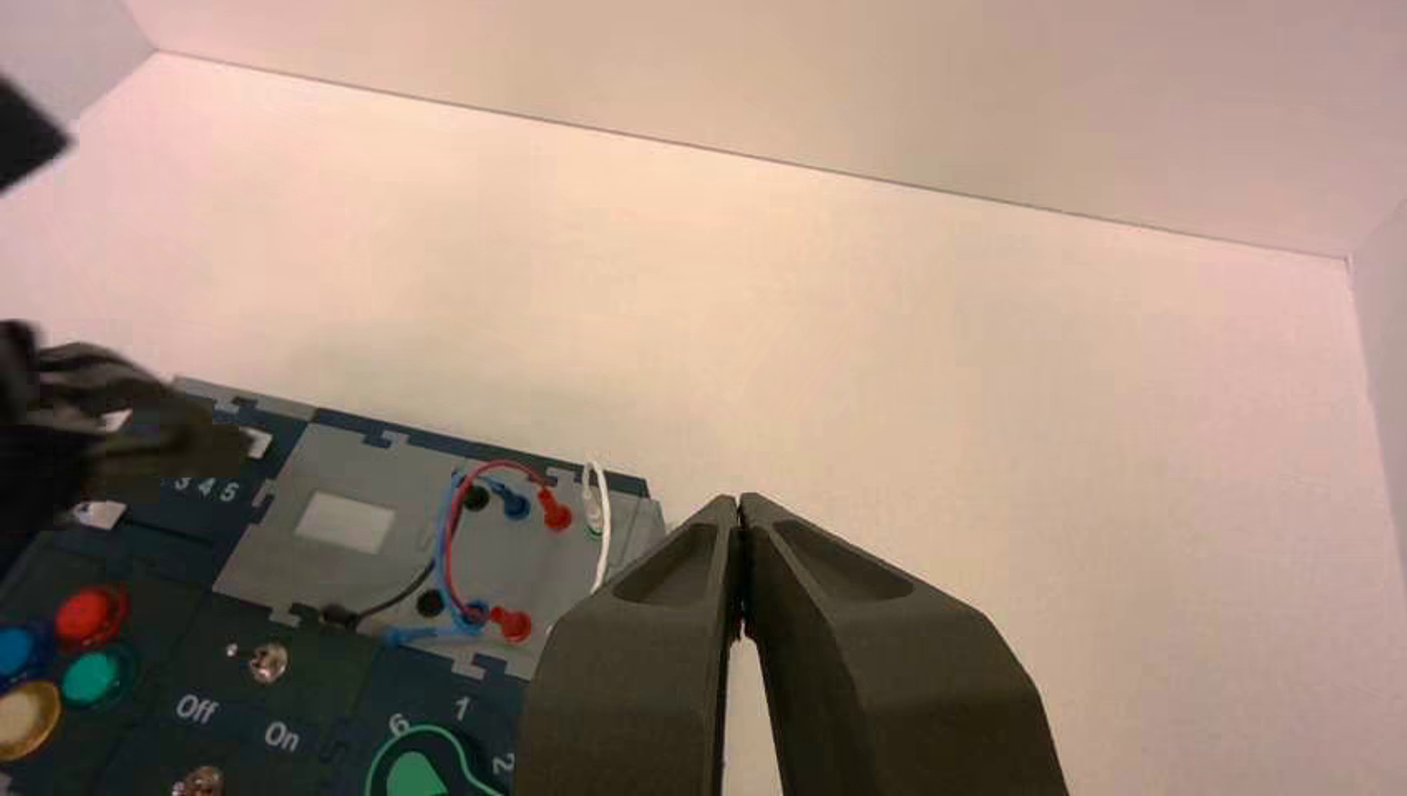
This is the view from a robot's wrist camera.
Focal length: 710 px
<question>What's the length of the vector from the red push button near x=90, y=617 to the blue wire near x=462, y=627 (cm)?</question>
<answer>18.4</answer>
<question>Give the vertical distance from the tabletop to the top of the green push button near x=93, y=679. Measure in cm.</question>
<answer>9.7</answer>
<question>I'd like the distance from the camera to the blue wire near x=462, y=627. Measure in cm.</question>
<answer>32.6</answer>
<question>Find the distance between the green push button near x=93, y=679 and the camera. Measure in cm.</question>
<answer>32.3</answer>
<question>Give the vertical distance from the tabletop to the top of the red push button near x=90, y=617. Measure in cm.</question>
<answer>9.7</answer>
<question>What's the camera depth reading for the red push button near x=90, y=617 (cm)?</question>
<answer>33.7</answer>
